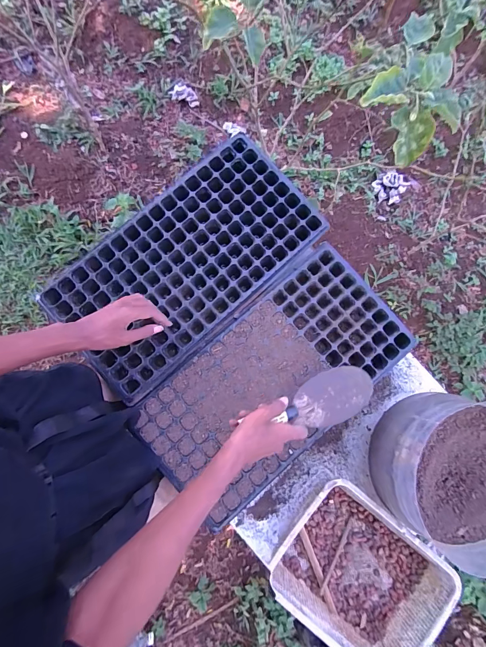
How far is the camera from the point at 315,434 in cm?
62.5

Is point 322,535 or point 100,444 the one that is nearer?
point 100,444

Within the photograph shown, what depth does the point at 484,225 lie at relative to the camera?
160.3 centimetres

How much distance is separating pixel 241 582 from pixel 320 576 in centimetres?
81.6

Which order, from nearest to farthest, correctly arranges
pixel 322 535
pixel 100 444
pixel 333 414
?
pixel 100 444, pixel 333 414, pixel 322 535

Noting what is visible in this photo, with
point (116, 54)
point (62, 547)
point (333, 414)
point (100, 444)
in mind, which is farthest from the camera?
point (116, 54)

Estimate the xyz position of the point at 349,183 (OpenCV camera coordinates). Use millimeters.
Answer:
(507, -668, 1585)

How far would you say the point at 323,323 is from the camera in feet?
2.21

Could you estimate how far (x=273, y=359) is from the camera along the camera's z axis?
0.64m

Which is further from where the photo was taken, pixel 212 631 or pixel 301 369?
pixel 212 631

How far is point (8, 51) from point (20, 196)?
2.854 ft

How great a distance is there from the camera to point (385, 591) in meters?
0.63

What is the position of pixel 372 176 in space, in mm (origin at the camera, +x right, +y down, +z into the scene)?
(622, -707, 1599)

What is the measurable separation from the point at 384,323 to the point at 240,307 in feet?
0.95

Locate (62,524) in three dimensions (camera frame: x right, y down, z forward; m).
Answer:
(-0.212, 0.237, 0.391)

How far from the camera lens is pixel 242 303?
0.65 meters

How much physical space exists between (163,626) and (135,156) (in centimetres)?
184.9

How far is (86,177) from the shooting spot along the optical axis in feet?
4.72

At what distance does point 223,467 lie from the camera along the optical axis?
1.405 ft

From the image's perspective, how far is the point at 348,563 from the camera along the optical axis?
2.059ft

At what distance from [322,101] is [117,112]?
3.277 ft

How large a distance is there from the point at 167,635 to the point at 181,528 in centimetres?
119.5

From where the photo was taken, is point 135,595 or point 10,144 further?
point 10,144
